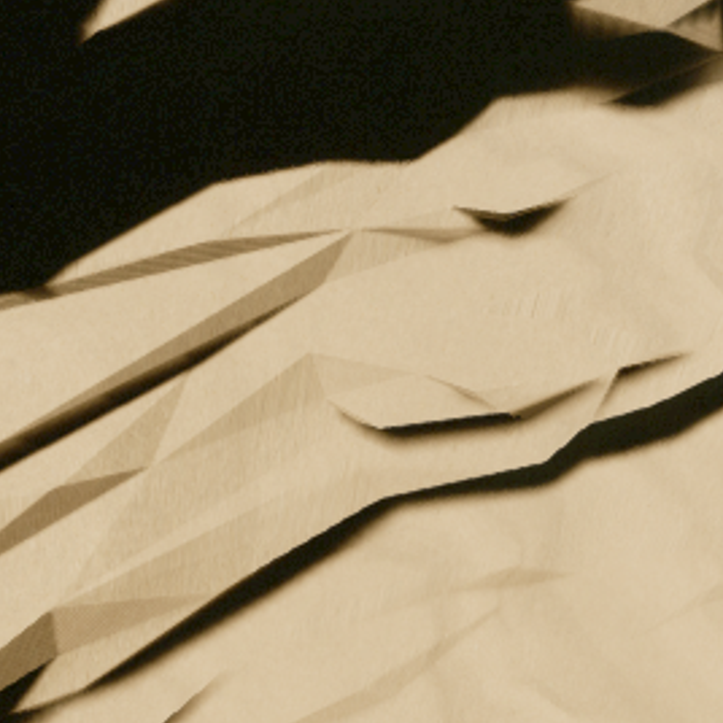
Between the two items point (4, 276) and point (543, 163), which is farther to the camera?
point (543, 163)

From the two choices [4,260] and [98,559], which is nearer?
[4,260]

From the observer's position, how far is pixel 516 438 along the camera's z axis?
6188 millimetres

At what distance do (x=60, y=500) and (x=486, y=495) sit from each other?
11.4 feet

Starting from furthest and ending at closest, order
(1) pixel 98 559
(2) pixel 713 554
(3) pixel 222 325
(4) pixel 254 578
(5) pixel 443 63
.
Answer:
(2) pixel 713 554 > (4) pixel 254 578 > (1) pixel 98 559 > (3) pixel 222 325 > (5) pixel 443 63

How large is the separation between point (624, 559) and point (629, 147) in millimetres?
4690

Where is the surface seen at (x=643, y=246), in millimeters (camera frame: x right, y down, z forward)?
(1854, -749, 5405)

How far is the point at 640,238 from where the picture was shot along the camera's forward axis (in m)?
5.38

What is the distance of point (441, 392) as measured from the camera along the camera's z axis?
5508 millimetres

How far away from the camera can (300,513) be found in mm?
6098

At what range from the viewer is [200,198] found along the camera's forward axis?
4646mm

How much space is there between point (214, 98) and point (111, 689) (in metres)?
4.38

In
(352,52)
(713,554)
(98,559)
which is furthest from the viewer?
(713,554)

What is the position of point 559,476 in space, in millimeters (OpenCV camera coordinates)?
(1787, 997, 7681)

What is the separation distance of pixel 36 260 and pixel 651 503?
5926 millimetres

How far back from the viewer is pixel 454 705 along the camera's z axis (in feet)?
27.0

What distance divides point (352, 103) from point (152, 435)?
6.93 ft

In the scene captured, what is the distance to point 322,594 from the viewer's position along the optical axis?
722 centimetres

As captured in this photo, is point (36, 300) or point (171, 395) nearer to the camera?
point (36, 300)

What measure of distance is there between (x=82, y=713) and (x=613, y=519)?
444cm

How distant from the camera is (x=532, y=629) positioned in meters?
8.24

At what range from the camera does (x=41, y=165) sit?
13.7 ft

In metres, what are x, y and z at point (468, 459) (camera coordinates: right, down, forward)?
(0.78, 0.66, 6.17)
